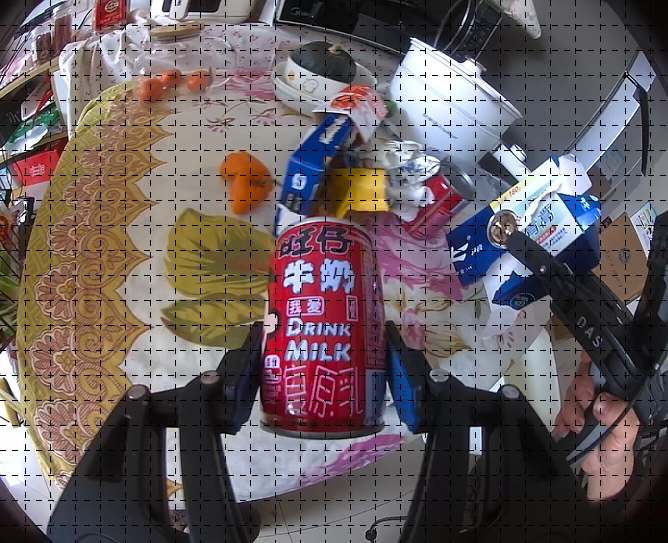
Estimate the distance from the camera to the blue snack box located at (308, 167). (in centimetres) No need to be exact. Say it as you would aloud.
Sixteen centimetres.

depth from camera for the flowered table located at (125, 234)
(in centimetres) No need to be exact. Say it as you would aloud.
Eighteen centimetres.

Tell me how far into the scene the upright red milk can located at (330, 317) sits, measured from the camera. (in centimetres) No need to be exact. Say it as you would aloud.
Nine centimetres.

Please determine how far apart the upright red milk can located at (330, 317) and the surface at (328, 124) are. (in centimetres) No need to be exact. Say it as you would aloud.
Seventeen centimetres.

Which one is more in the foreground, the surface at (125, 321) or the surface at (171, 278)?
The surface at (125, 321).

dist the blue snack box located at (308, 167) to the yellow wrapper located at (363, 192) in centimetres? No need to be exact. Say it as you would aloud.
Five centimetres.

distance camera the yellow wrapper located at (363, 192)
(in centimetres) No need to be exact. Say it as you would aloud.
Nineteen centimetres.

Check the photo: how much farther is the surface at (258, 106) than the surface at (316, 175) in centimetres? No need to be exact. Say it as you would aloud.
Seventeen centimetres.

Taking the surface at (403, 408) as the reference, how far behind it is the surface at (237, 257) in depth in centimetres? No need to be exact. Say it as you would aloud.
Thirteen centimetres.

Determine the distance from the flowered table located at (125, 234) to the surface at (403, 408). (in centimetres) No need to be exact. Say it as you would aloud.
Twenty-four centimetres.

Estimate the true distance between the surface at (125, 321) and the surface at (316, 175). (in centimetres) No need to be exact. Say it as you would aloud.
Eighteen centimetres.

